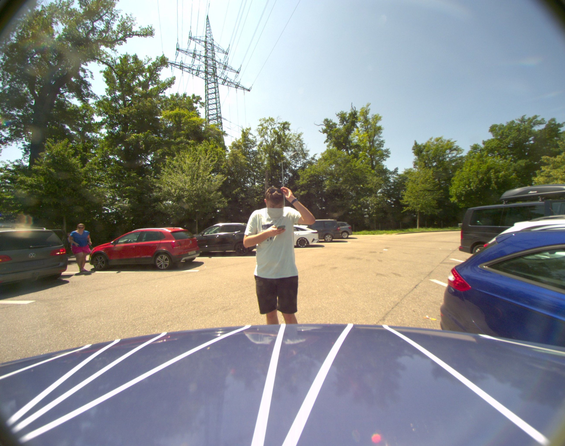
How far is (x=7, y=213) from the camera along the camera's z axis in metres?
18.2

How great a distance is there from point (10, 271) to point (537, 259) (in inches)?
360

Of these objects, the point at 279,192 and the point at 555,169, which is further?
the point at 279,192

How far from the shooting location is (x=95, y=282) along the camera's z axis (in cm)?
617

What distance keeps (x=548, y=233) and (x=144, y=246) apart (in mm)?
9753

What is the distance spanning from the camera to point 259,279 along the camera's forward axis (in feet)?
6.37

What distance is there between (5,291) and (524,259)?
10.4 m

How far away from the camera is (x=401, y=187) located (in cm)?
3670

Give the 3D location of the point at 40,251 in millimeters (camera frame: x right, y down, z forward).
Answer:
(-6788, 743, 5543)

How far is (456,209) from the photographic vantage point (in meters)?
36.8

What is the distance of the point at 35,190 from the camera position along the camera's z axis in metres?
11.3

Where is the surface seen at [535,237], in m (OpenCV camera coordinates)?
(4.05, 0.19, 3.20)

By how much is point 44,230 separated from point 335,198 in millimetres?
31078

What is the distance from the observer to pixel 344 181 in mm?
31211

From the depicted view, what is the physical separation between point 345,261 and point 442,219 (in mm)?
38647

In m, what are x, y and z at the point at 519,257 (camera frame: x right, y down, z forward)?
(1.76, 0.24, 1.48)

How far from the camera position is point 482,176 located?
23.8 meters

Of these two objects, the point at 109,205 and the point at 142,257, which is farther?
the point at 109,205

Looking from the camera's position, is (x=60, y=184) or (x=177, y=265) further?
(x=60, y=184)

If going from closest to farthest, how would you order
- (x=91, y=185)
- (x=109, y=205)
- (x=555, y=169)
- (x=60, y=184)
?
(x=60, y=184) < (x=91, y=185) < (x=555, y=169) < (x=109, y=205)

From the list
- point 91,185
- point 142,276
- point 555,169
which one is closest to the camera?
point 142,276

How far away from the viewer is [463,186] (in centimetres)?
2513

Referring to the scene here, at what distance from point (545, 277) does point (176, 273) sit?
796 cm
